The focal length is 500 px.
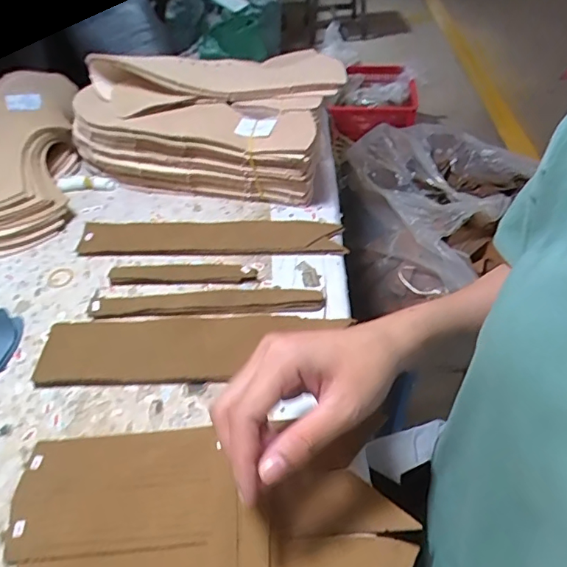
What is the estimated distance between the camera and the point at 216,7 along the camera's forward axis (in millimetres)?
1704

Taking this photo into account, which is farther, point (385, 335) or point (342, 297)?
point (342, 297)

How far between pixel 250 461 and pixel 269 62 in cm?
46.4

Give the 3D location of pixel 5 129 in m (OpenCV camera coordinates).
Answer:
(-0.302, -0.167, 0.546)

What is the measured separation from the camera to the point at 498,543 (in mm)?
229

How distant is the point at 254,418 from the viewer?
10.04 inches

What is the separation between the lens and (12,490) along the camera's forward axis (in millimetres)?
321

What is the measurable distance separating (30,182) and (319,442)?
0.42 m

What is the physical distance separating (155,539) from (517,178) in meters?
0.72

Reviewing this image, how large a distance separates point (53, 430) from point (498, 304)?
0.990 feet

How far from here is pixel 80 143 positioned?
54.7 centimetres

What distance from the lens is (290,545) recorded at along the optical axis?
28.9 centimetres

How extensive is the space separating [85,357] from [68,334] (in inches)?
1.30

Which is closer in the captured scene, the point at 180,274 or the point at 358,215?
the point at 180,274

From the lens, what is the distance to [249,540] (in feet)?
0.94

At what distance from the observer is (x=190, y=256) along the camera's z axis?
458mm

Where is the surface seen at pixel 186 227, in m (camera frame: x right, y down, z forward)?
(-0.093, -0.054, 0.480)

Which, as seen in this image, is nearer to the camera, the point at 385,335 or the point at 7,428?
the point at 385,335

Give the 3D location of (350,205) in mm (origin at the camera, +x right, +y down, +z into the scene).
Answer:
(98, -114, 727)

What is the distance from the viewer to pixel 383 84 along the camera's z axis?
2.06 meters

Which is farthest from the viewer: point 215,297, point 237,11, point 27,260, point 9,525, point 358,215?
point 237,11

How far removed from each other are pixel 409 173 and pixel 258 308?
0.46 metres

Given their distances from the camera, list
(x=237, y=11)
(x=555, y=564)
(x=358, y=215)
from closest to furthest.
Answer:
(x=555, y=564) < (x=358, y=215) < (x=237, y=11)
